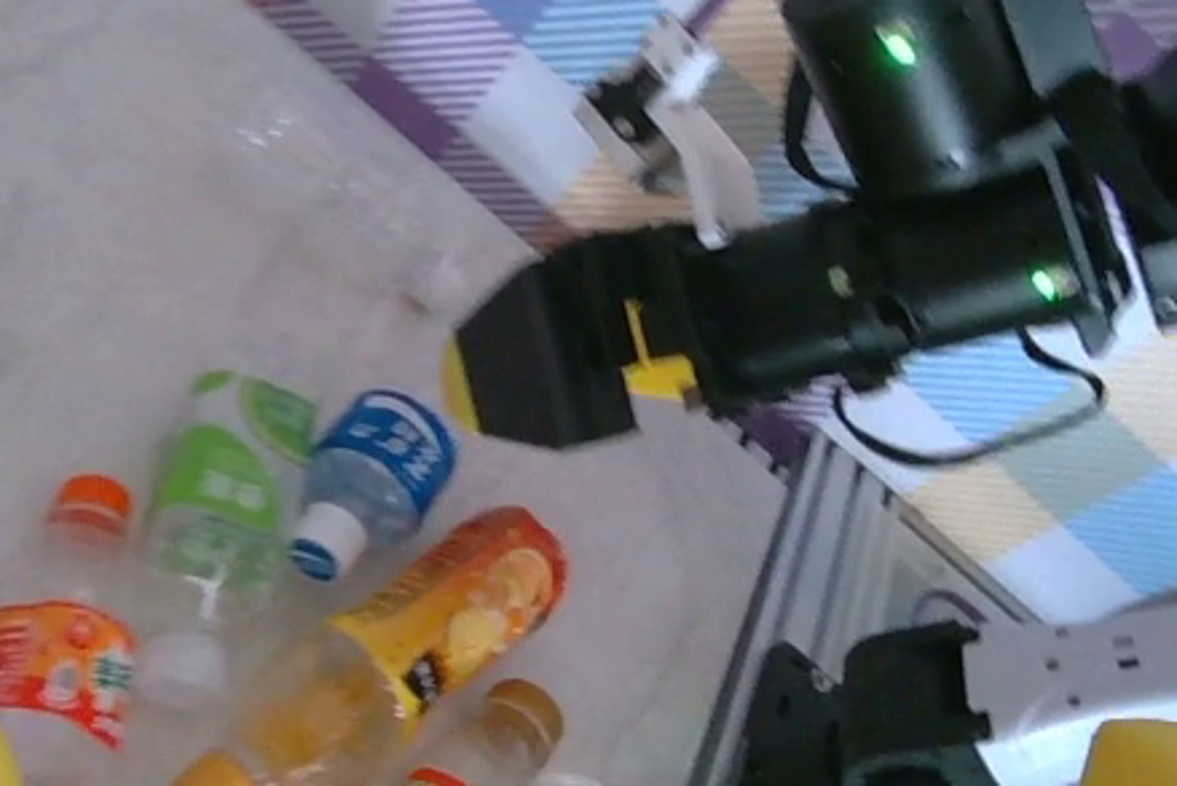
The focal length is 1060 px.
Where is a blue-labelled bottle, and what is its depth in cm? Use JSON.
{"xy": [384, 457], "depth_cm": 47.5}
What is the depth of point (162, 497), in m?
0.426
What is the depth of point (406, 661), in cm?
42.4
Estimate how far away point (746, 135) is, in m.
0.708
